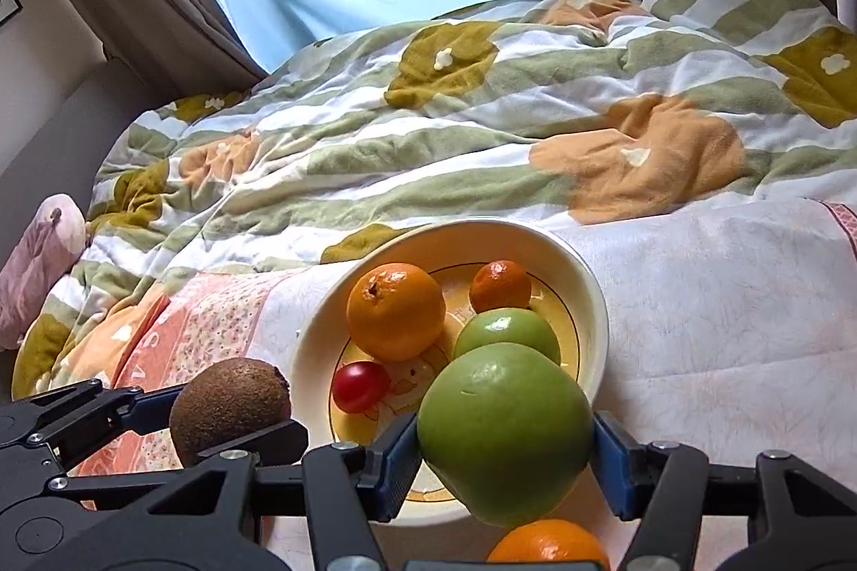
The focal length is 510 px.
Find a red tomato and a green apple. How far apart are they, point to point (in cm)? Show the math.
Red tomato: at (358, 385), depth ≈ 29.4 cm
Green apple: at (502, 422), depth ≈ 11.6 cm
Offset in the image plane ≈ 8.8 cm
Depth offset = 29.4 − 11.6 = 17.8 cm
Straight-line distance = √(offset in the image plane² + depth offset²) = √(8.8² + 17.8²) = 19.9 cm
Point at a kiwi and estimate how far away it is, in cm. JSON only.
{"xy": [237, 397], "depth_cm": 18.4}
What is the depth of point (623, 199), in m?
0.60
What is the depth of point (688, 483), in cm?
8.1
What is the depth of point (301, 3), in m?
1.34
